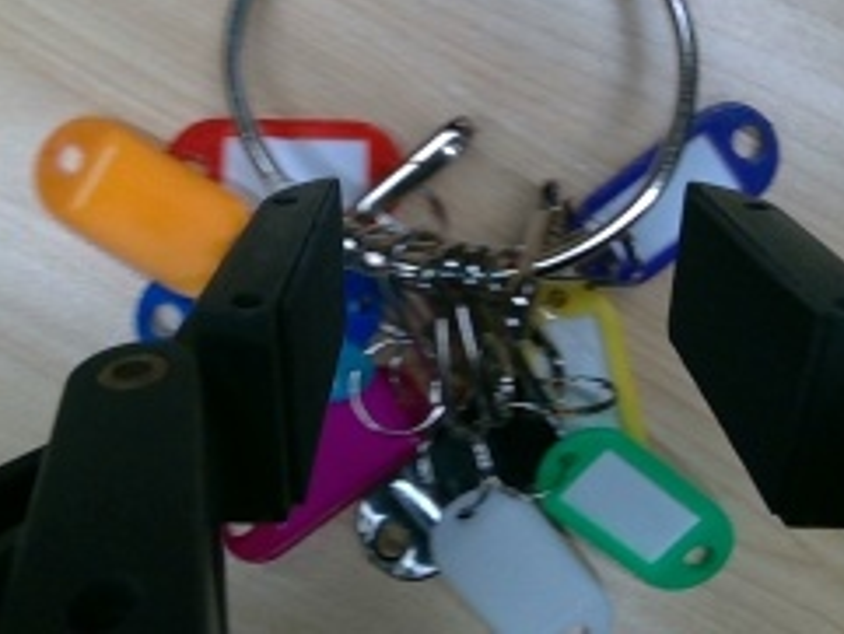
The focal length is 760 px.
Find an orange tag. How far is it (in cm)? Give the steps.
Pixel: (124, 194)
Opposite edges: (102, 248), (164, 155)
Apparent span = √((164 − 102)² + (248 − 155)²) = 112 px
Actual span ≈ 2.2 cm
Depth = focal length × actual span ÷ apparent span = 760 × 2.2 ÷ 112 = 14.9 cm
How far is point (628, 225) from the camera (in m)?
0.14
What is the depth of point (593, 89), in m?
0.15
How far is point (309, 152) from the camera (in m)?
0.15
